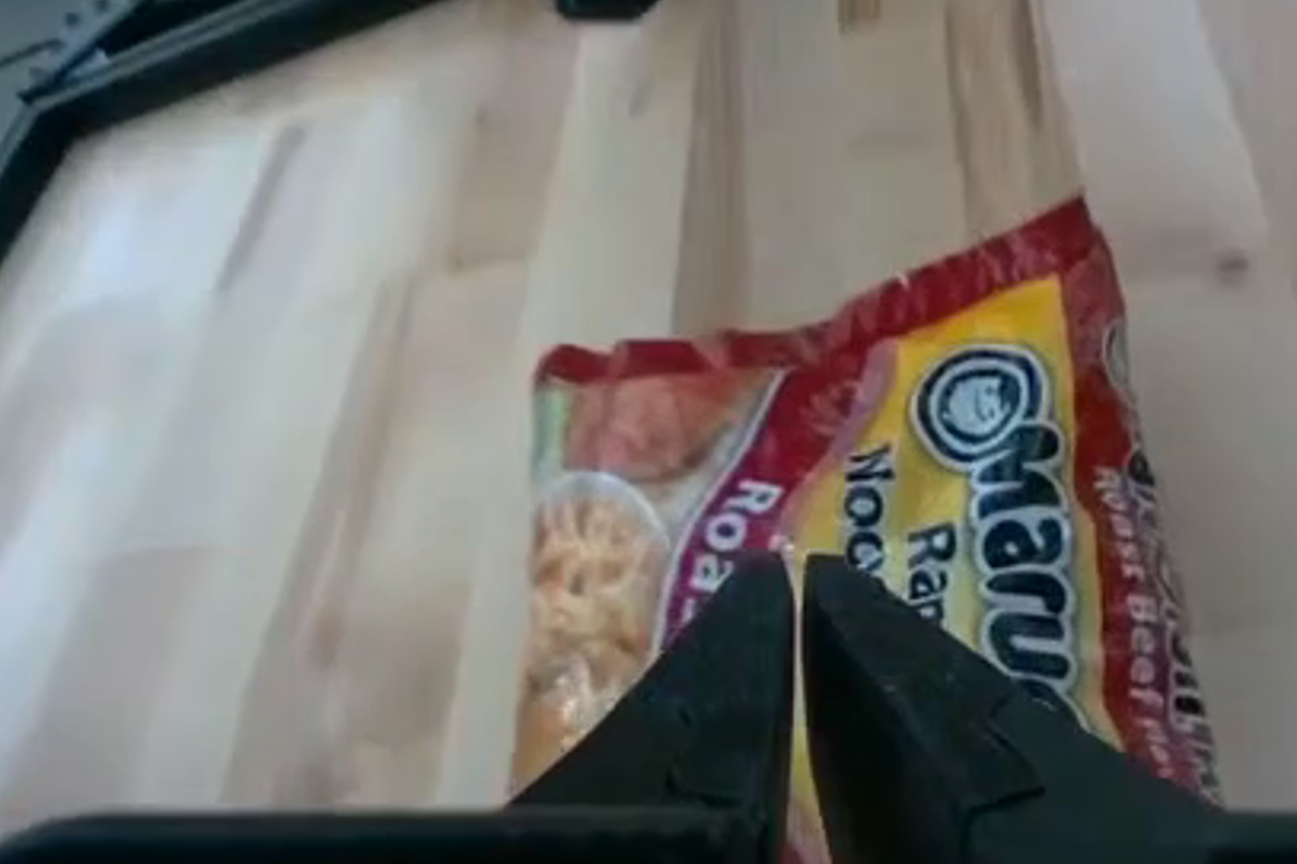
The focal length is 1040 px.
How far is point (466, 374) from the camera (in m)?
0.274
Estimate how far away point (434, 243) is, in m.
0.312
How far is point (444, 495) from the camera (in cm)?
25.3
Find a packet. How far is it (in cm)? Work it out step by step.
Location: (906, 435)
Opposite edges: (536, 491), (1157, 497)
Apparent size = √((1157 - 536)² + (497 - 491)²) = 621 px
Physical size ≈ 10.4 cm
Depth = focal length · physical size / apparent size = 1040 · 10.4 / 621 = 17.4 cm
